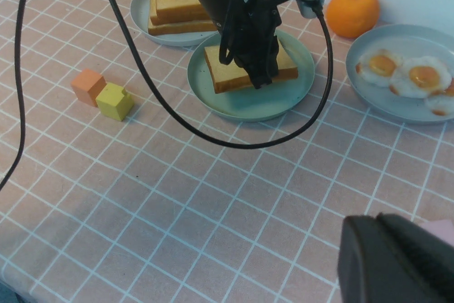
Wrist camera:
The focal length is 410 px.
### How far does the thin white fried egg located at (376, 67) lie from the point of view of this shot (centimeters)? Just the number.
61.2

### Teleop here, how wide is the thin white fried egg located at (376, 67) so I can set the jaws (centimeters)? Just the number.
5.2

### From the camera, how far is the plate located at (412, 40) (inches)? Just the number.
25.3

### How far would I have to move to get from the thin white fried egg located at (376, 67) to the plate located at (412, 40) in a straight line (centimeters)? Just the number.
8.8

